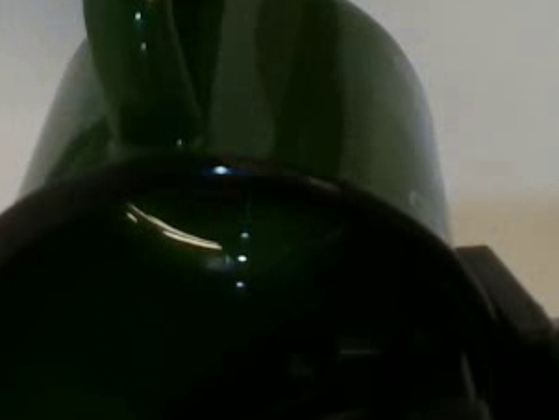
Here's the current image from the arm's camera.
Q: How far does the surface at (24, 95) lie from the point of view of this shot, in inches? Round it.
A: 15
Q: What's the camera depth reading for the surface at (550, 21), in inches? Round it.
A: 13
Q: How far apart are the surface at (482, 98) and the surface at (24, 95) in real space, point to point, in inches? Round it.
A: 6
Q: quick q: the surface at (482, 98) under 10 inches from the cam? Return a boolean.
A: false
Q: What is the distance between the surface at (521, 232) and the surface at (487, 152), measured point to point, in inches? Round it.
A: 1
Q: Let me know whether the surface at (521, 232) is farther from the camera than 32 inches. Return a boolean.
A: false
